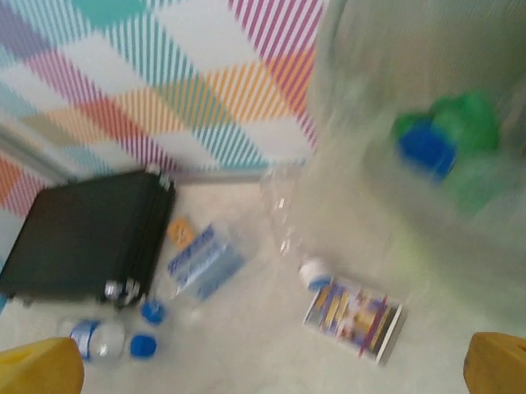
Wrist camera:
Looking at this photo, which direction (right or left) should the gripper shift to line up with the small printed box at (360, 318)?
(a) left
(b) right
b
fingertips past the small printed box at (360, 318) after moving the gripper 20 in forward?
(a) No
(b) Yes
b
